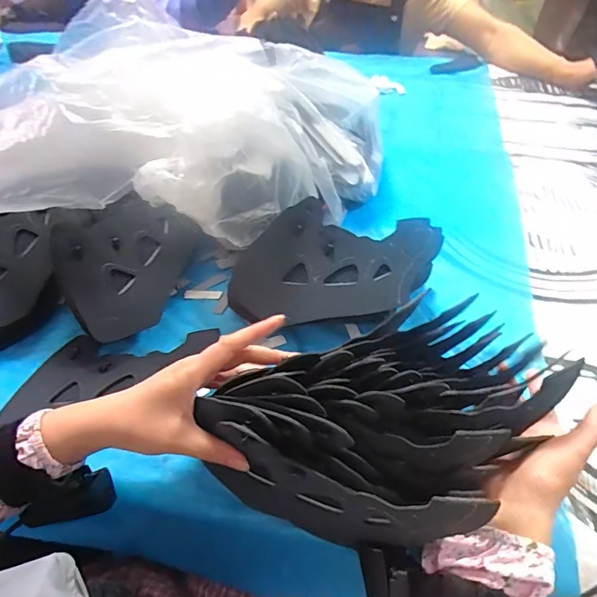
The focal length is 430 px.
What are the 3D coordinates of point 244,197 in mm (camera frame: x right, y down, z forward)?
(-58, -108, 472)

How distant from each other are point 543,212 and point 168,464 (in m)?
0.584

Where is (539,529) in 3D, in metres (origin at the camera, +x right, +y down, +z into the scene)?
(0.165, 0.158, 0.284)

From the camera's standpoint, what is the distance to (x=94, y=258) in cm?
45.3

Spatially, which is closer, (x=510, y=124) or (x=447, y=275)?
(x=447, y=275)

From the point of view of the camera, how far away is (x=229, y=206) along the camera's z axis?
473mm

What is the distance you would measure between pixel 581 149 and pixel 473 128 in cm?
17.5

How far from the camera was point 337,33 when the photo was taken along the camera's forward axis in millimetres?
944

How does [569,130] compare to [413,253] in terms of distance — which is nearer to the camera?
[413,253]

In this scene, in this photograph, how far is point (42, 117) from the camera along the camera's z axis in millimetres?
389

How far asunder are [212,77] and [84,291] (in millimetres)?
312

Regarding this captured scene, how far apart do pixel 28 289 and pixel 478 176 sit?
62.5 centimetres

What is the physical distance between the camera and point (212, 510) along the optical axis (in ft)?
1.174

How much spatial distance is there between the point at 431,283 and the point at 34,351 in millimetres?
446

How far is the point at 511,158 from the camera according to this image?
698 millimetres

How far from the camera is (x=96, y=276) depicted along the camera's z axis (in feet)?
1.474

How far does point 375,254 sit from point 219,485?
27.5 cm

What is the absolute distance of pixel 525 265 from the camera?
1.784 feet

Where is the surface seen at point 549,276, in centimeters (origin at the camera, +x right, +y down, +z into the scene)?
(31.4, -2.7, 53.2)

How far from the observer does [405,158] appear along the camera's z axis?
71.2cm

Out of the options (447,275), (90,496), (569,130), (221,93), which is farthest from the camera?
(569,130)

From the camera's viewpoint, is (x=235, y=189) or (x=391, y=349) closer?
(x=391, y=349)

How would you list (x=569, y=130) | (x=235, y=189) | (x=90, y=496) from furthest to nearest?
(x=569, y=130), (x=235, y=189), (x=90, y=496)
